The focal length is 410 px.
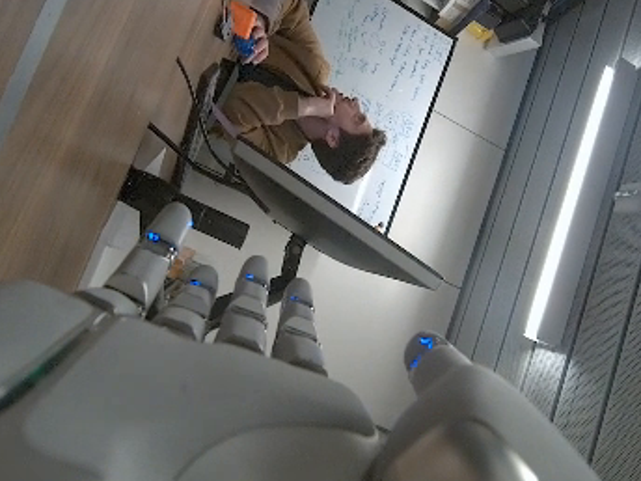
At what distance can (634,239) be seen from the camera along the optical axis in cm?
157.5

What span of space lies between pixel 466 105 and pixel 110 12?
94.24 inches

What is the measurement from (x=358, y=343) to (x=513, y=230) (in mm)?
1012

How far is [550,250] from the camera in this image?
1.778 meters

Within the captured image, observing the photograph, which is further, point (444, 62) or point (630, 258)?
point (444, 62)

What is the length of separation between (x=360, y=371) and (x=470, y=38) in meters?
1.878

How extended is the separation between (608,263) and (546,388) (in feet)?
1.723

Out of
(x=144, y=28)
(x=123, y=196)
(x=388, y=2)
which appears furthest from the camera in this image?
(x=388, y=2)

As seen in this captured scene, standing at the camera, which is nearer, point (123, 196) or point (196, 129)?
point (123, 196)

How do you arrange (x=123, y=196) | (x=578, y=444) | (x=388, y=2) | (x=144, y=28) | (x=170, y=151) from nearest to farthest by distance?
(x=144, y=28) → (x=123, y=196) → (x=170, y=151) → (x=578, y=444) → (x=388, y=2)

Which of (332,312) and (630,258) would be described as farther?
(332,312)

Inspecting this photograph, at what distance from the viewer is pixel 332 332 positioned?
2.294 m

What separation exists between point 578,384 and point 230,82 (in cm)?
159.0

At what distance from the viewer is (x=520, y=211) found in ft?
7.233

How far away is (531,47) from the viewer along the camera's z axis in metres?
2.335

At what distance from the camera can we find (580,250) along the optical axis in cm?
174.6

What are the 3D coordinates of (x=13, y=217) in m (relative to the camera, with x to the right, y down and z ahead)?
(-0.209, -0.015, 0.281)

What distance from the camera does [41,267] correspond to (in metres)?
0.355

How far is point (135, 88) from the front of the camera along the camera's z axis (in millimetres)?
409

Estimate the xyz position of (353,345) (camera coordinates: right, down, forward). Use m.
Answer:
(0.182, 0.549, 2.319)

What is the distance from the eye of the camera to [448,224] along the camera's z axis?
2397 millimetres

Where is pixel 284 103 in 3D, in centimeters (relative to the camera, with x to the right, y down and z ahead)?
(-10.9, -37.8, 123.8)

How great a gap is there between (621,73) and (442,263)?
1.157m
